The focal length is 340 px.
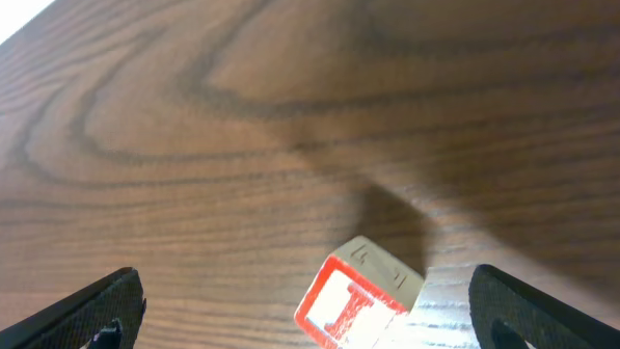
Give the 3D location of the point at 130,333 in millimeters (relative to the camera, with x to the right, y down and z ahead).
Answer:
(-48, 43, 89)

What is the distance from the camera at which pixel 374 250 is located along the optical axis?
0.127 meters

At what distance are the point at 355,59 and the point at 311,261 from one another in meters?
0.086

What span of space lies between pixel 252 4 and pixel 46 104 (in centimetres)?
19.1

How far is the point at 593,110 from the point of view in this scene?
0.334ft

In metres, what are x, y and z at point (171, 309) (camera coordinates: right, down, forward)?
(-0.078, 0.076, 0.187)

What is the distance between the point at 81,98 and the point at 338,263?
212 mm

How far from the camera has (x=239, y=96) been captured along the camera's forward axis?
0.527 feet

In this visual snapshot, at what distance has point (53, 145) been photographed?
238mm

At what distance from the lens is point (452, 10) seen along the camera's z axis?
0.386 ft

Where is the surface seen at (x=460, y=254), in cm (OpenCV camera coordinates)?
(5.3, 2.8, 12.0)

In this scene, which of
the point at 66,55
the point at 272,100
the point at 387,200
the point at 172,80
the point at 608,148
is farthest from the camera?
the point at 66,55

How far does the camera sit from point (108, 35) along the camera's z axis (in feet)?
0.672

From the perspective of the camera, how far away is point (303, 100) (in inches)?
5.71

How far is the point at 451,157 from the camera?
120 mm

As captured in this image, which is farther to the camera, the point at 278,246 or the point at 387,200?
the point at 278,246

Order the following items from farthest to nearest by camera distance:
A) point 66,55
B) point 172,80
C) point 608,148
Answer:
point 66,55 → point 172,80 → point 608,148

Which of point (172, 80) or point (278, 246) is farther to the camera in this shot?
point (172, 80)

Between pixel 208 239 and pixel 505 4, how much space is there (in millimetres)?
160

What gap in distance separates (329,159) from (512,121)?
0.218 feet

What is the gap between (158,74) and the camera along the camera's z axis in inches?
7.31

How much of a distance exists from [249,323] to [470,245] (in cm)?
10.7

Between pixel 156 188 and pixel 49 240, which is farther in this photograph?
pixel 49 240
